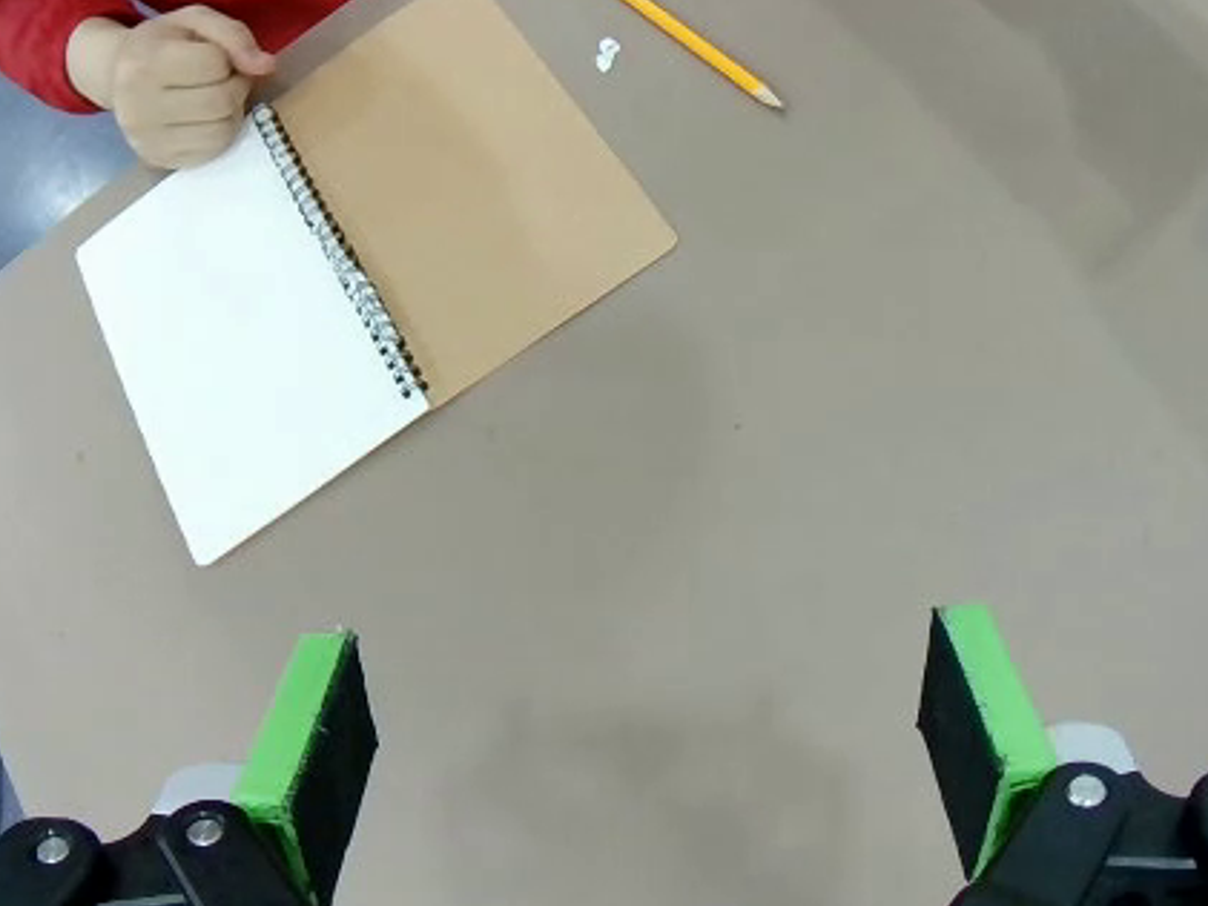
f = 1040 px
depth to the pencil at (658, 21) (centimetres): 50.1
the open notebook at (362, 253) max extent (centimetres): 27.9
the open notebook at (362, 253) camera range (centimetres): 51.1
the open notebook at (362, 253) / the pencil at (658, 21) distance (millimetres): 187
